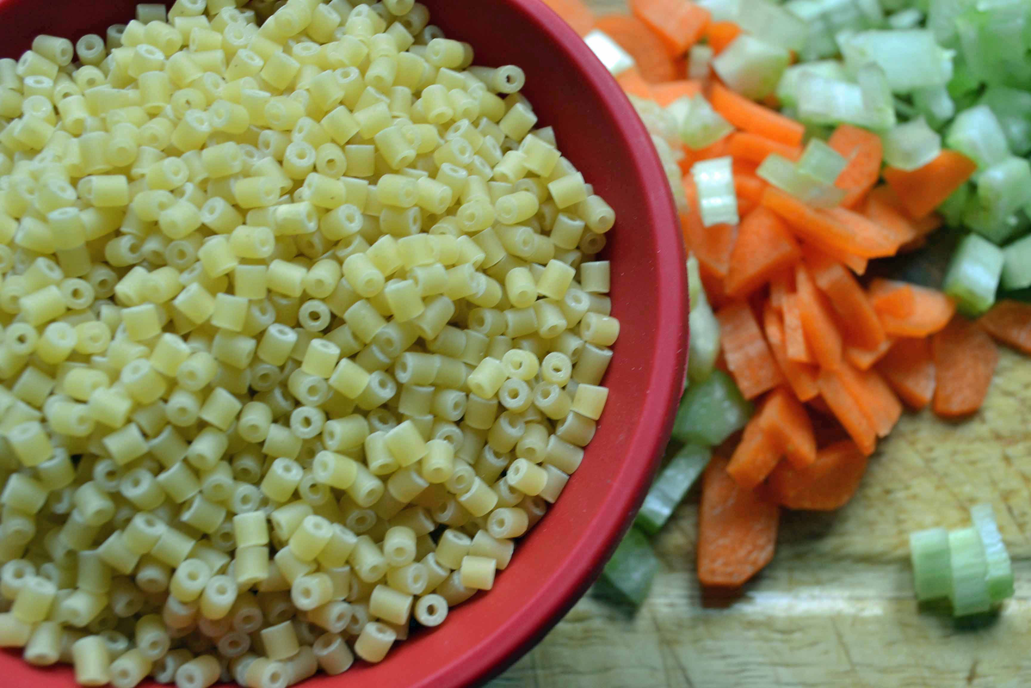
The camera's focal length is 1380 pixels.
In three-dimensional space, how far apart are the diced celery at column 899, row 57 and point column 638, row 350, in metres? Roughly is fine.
0.11m
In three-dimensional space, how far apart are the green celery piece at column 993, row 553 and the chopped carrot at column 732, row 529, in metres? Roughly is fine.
0.06m
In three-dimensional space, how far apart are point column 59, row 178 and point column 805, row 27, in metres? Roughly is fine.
0.17m
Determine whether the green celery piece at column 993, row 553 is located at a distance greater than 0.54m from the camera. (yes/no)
No
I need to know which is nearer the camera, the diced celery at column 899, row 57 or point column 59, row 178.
Point column 59, row 178
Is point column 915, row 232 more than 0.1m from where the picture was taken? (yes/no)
Yes
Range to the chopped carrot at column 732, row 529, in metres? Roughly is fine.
0.29m
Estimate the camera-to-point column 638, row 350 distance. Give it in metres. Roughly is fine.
0.25m
